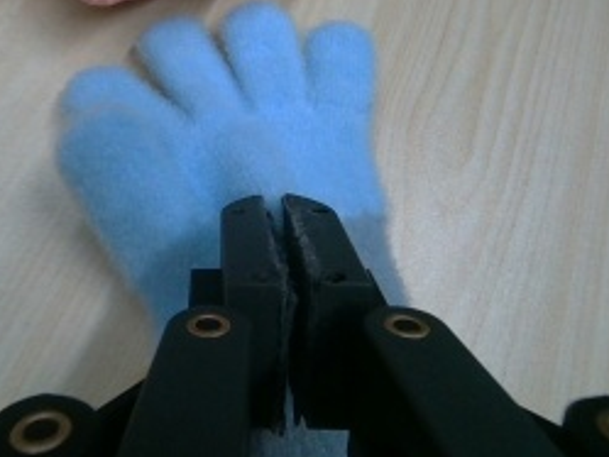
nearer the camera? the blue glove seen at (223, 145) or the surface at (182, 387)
surface at (182, 387)
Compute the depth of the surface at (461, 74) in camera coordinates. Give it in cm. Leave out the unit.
16.7
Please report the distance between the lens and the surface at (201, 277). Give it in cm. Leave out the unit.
8.7
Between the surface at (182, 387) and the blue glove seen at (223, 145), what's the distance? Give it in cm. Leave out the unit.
6.6
